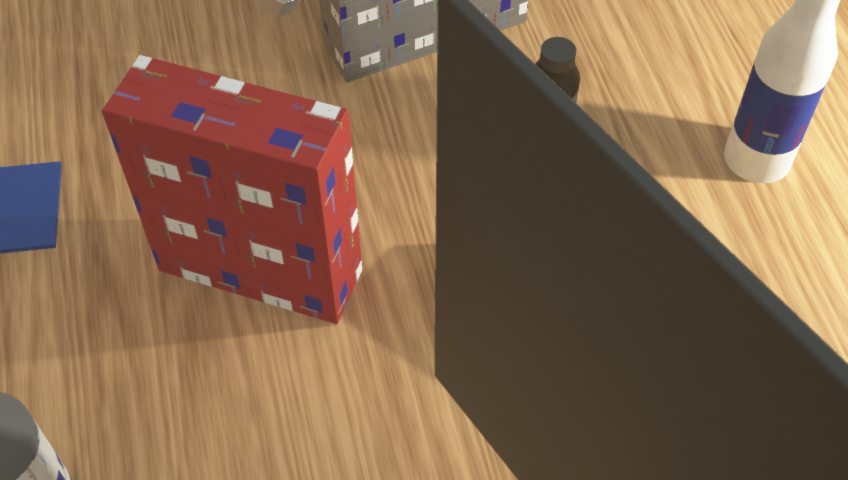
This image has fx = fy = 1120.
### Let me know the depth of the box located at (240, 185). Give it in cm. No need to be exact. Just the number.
79

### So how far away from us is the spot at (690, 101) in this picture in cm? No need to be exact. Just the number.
105

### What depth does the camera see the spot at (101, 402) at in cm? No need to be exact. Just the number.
87

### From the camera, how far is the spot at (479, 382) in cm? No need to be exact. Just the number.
72

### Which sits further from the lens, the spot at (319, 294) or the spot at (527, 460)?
spot at (319, 294)

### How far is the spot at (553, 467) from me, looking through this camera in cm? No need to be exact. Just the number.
68

